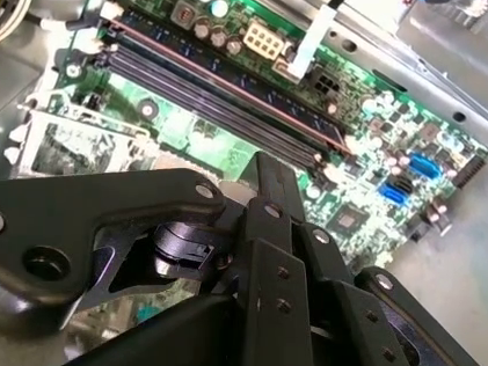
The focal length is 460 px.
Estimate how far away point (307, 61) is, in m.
0.229
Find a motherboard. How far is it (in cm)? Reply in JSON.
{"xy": [183, 82], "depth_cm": 24.7}
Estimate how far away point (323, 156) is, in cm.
27.5
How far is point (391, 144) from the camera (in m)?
0.279
